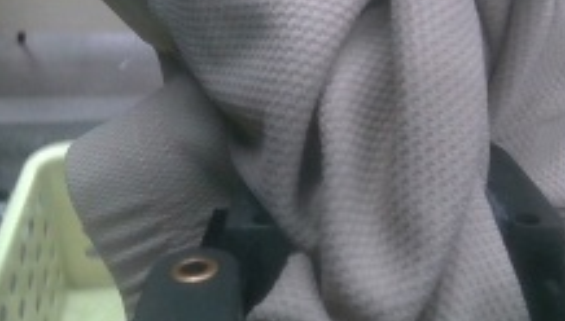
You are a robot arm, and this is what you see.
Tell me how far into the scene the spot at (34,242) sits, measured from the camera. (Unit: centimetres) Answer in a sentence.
The spot at (34,242) lies at roughly 24.9 cm from the camera.
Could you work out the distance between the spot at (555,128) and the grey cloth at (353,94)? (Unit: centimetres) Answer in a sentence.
The direct distance between the spot at (555,128) and the grey cloth at (353,94) works out to 3.9 cm.
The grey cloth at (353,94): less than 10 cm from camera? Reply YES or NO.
YES
